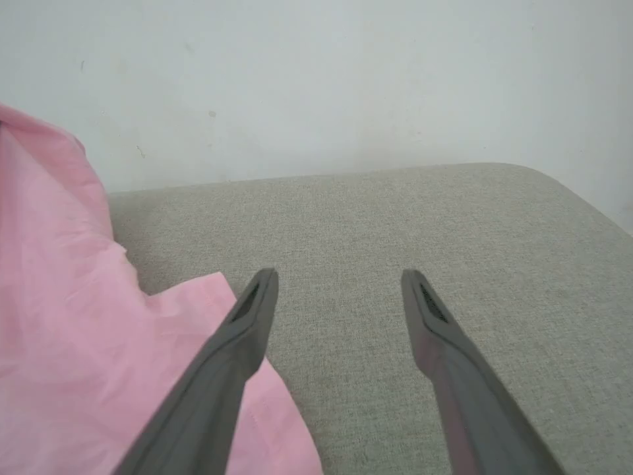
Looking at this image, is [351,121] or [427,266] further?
[351,121]

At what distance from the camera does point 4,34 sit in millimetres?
421

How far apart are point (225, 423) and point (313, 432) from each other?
0.349 ft

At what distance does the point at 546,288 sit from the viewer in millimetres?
228

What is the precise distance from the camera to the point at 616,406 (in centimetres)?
15.7

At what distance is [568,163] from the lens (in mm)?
577

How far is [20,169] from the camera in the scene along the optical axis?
0.27 metres

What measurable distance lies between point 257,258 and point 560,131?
1.921ft

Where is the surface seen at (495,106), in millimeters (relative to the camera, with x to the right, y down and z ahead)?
(291, -213, 503)

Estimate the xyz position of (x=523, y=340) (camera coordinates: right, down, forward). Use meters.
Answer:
(0.130, 0.065, 0.193)

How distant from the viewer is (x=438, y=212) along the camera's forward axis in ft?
1.04

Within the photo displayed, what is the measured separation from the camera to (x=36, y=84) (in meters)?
0.46

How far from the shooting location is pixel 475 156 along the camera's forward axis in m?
0.56

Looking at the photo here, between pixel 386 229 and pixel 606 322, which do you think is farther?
pixel 386 229

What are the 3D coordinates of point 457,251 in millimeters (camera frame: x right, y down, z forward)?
(119, 12, 265)

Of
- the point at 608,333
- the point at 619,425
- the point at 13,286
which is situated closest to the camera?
the point at 619,425

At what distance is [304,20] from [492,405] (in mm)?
486

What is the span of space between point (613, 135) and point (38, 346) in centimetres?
83.2

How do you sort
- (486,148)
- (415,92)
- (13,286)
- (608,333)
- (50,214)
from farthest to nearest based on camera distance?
(486,148), (415,92), (50,214), (13,286), (608,333)

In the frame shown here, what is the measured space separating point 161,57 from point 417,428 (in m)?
0.52

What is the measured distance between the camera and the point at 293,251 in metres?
0.27

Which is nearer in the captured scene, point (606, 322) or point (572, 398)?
point (572, 398)

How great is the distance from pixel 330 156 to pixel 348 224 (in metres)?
0.28
